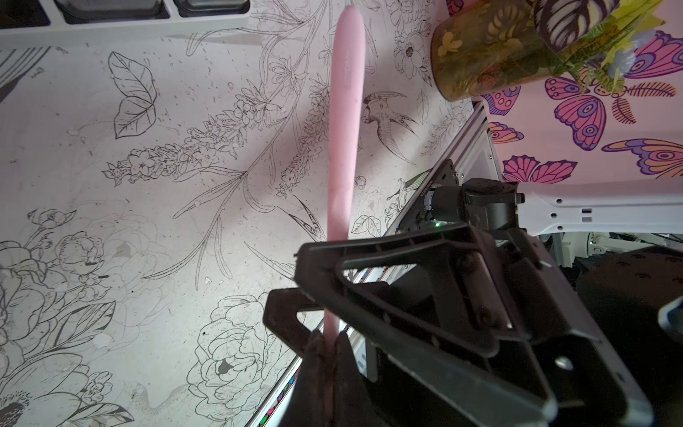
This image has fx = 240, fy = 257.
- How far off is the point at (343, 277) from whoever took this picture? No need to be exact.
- Approximately 79 mm.
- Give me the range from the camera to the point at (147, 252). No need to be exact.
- 219 mm from the camera.
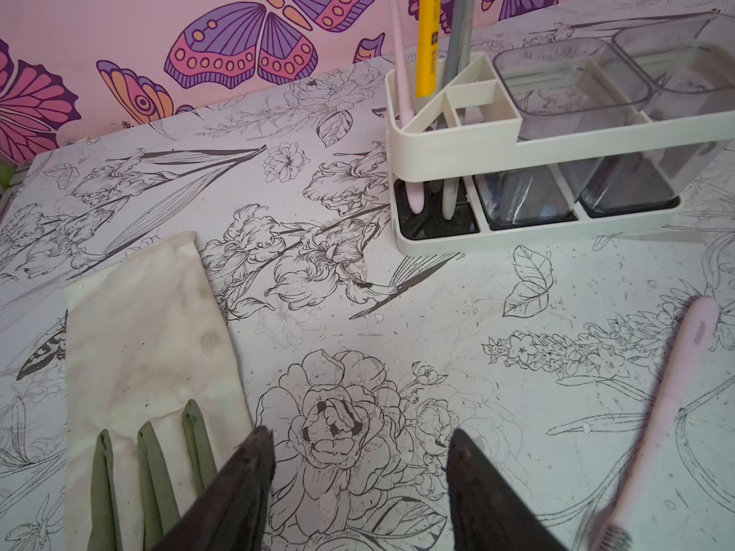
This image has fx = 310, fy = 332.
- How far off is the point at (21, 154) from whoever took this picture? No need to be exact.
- Approximately 452 mm.
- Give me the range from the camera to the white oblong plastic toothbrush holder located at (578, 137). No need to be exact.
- 181 mm from the camera.
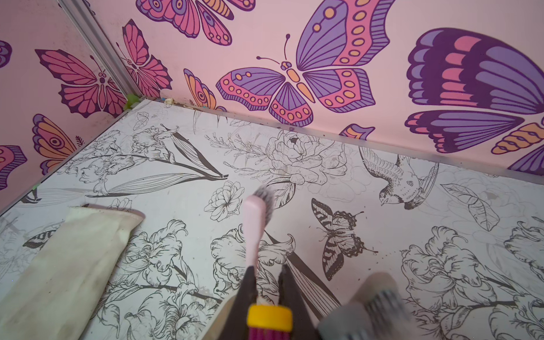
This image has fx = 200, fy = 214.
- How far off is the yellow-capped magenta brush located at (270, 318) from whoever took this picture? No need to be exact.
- Approximately 65 mm.
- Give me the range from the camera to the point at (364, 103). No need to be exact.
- 320 mm from the camera.
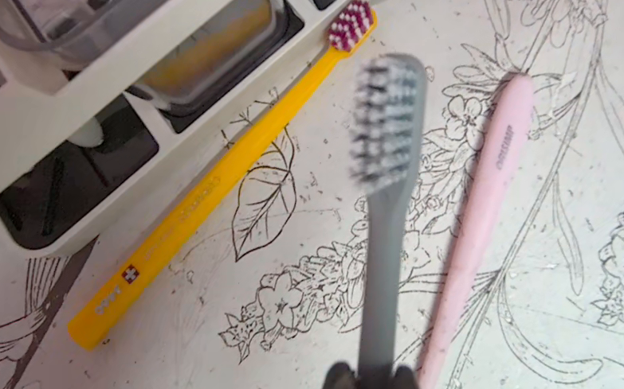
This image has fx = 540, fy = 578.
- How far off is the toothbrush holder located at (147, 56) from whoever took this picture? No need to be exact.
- Approximately 156 mm.
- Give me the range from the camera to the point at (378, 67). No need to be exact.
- 82 mm from the camera.
